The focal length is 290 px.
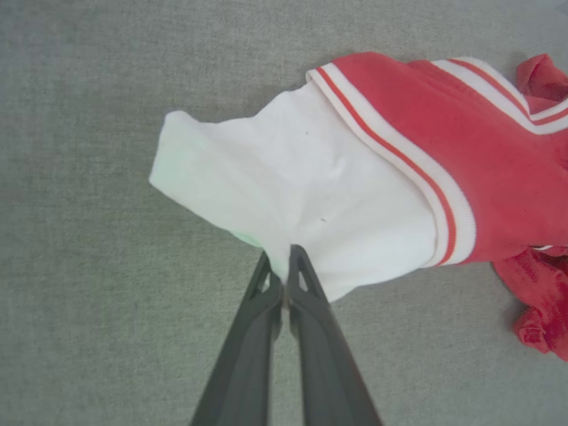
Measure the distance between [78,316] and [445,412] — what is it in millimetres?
260

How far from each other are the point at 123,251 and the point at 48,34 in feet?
0.36

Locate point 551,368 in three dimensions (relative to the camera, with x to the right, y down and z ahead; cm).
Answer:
(24.9, 14.6, 25.8)

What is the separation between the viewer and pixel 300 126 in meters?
0.15

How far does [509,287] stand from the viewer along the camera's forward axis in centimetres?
21.9

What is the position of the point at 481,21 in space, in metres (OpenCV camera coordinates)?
(0.158, -0.153, 0.218)

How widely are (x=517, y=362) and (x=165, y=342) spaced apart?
0.28 meters

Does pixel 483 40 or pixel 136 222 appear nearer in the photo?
pixel 136 222

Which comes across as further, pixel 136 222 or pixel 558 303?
pixel 558 303

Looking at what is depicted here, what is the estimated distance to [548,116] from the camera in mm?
195

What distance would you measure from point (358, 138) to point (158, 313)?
144mm

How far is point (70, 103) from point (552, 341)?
0.35m

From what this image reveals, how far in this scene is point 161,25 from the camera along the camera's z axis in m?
0.15

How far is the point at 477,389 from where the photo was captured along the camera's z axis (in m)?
0.23

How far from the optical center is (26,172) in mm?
134

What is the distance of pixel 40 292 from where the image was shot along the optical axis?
0.14m

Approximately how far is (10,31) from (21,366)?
0.536 feet

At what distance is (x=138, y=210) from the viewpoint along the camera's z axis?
153 mm

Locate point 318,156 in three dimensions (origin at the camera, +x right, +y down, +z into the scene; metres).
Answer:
(0.018, -0.029, 0.148)

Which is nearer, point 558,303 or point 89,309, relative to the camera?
point 89,309

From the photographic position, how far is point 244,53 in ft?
0.53
